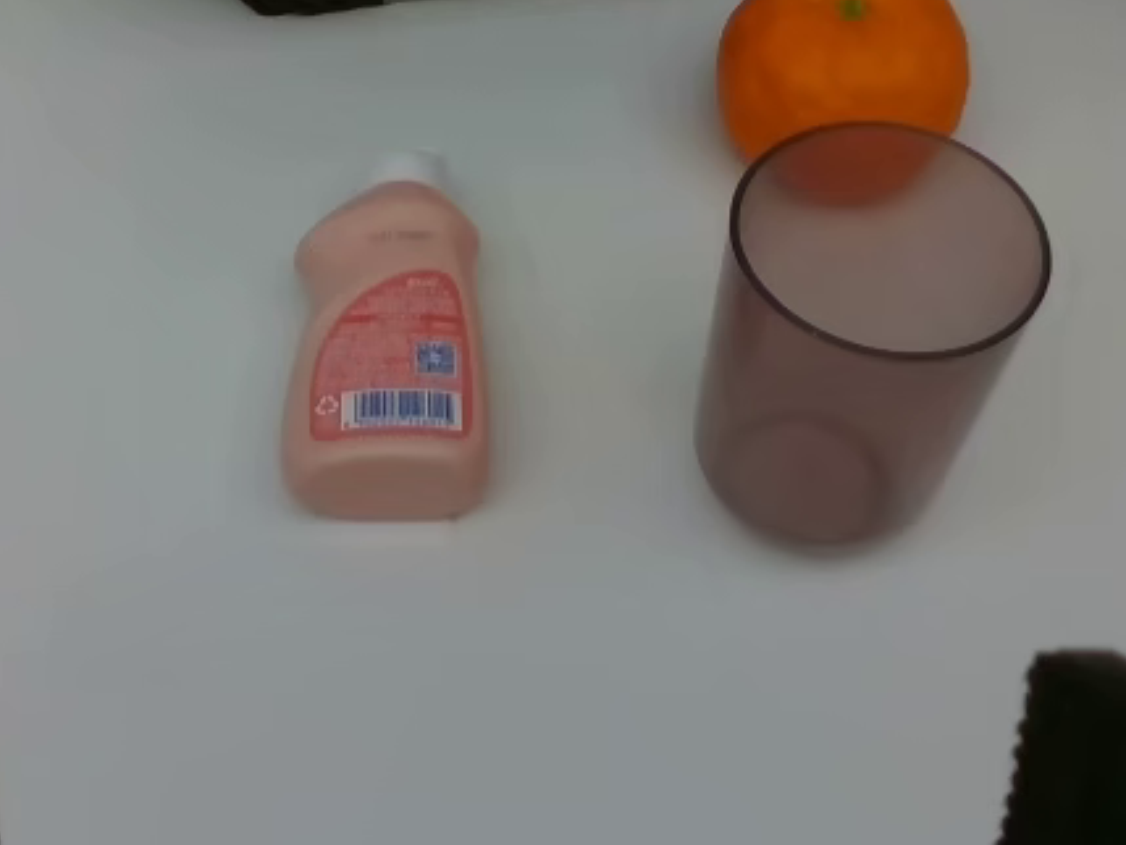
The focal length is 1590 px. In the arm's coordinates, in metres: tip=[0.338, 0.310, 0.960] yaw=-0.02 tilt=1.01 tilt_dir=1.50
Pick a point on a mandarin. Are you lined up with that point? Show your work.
Mandarin: pixel (841, 51)
Spot straight below the gripper: below the picture
Gap right in the picture ~ 0.127 m
Gap up in the picture ~ 0.278 m
Picture right, in the arm's axes = (cos(yaw), sin(yaw)) = (cos(-0.02), sin(-0.02)) = (1.000, -0.020)
Picture up, in the arm's axes = (-sin(yaw), cos(yaw)) = (0.020, 1.000)
Move = gap right * picture right + gap up * picture up = 0.127 * (1.000, -0.020) + 0.278 * (0.020, 1.000) = (0.133, 0.275) m
New position = tip + move = (0.338, 0.310) + (0.133, 0.275) = (0.471, 0.585) m
Length of the move = sqrt(0.133**2 + 0.275**2) = 0.305 m
Lined up (within 0.02 m)? 0.305 >= 0.02, so no
